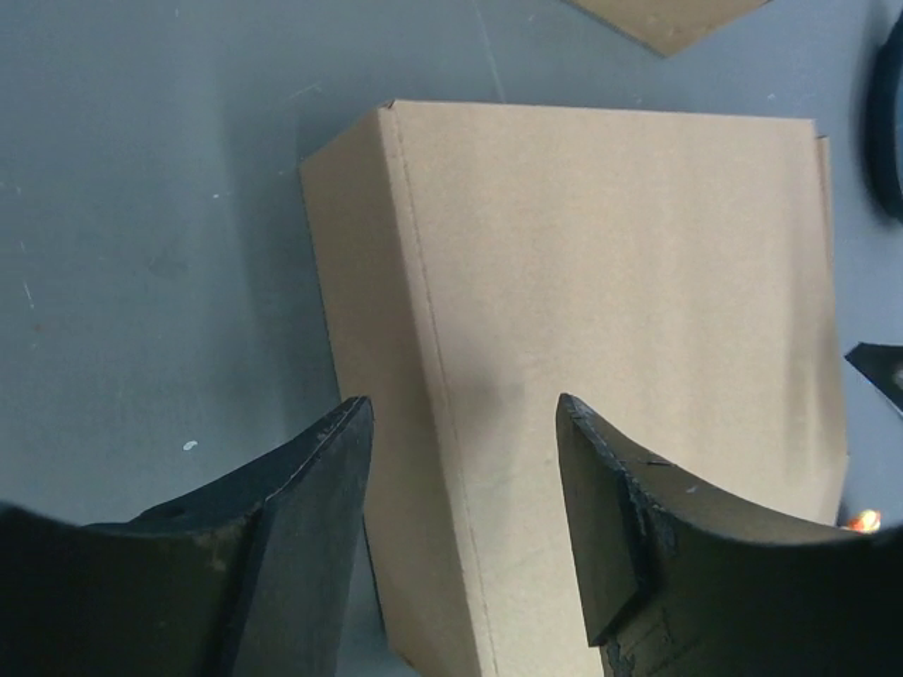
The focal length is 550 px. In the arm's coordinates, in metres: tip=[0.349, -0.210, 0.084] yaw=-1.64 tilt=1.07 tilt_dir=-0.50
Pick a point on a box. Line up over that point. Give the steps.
Box: pixel (518, 254)
Spot straight below the gripper: (452, 409)
Offset right in the image ≈ 0.022 m
Offset up in the image ≈ 0.045 m
Image right, in the arm's axes = (cos(yaw), sin(yaw)) = (cos(-1.64), sin(-1.64)) = (-0.069, -0.998)
Image up, in the arm's axes = (-sin(yaw), cos(yaw)) = (0.998, -0.069)
Move = offset right × image right + offset up × image up = 0.022 × (-0.069, -0.998) + 0.045 × (0.998, -0.069) = (0.043, -0.025) m
Goal = tip + move = (0.349, -0.210) + (0.043, -0.025) = (0.392, -0.235) m
Distance to move = √(0.043² + (-0.025)²) = 0.050 m
Lined up before the move (within 0.02 m)? 0.050 ≥ 0.02, so no
